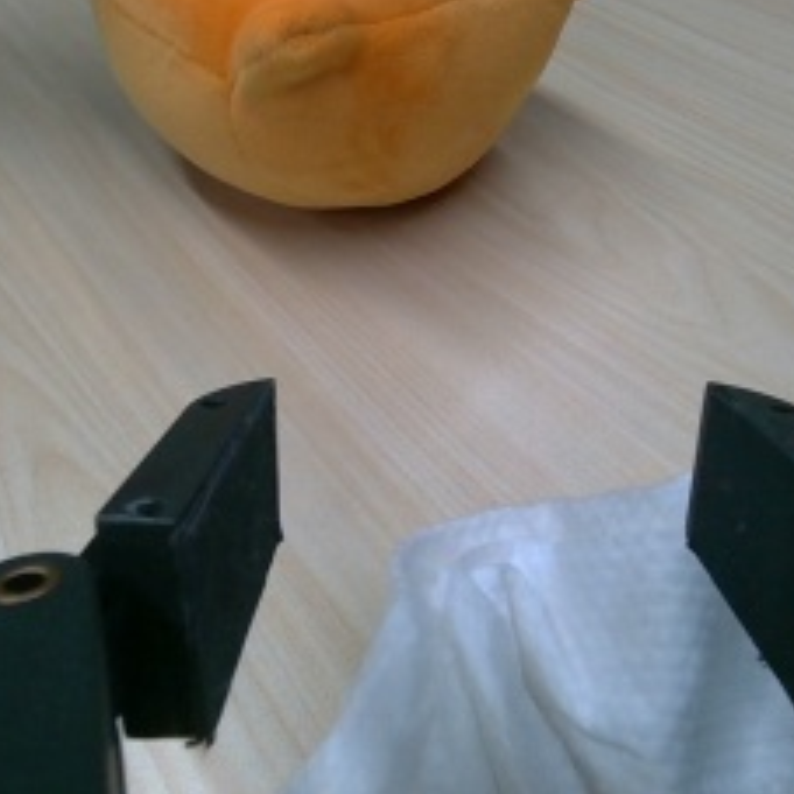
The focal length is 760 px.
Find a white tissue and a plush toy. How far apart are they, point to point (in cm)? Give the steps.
White tissue: at (564, 680), depth ≈ 13.2 cm
Plush toy: at (327, 75), depth ≈ 18.4 cm
Gap across the image ≈ 13.4 cm
Depth gap = 18.4 − 13.2 = 5.2 cm
Straight-line distance = √(gap across the image² + depth gap²) = √(13.4² + 5.2²) = 14.4 cm
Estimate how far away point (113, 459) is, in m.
0.19
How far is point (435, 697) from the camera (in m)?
0.12
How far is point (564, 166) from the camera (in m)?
0.26
